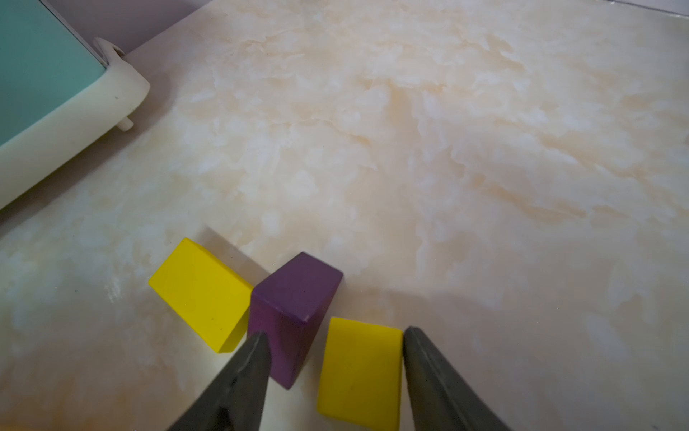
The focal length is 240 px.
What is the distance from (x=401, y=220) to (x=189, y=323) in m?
0.125

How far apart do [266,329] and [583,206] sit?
6.98 inches

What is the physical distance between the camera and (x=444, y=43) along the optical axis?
21.1 centimetres

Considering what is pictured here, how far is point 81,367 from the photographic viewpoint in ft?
0.437

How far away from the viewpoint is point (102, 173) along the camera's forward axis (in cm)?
20.0

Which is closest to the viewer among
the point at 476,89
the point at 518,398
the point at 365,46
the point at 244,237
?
the point at 518,398

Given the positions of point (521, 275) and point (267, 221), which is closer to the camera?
point (521, 275)

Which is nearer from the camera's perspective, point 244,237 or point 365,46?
point 244,237

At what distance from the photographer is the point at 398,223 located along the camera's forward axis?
0.472ft

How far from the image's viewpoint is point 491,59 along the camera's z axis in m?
0.194

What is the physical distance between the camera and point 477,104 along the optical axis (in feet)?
0.577

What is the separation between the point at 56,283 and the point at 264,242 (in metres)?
0.144

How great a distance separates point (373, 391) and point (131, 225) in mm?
187

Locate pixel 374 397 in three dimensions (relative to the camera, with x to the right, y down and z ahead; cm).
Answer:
(1.4, 6.4, 8.7)

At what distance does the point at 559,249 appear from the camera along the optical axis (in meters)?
0.125

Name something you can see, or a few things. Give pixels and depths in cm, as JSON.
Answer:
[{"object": "purple block", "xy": [294, 305], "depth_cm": 10.5}, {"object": "small yellow block", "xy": [360, 369], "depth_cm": 9.1}]

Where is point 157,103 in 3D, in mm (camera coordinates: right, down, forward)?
(-172, -92, 232)

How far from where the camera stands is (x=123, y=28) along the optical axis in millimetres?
311
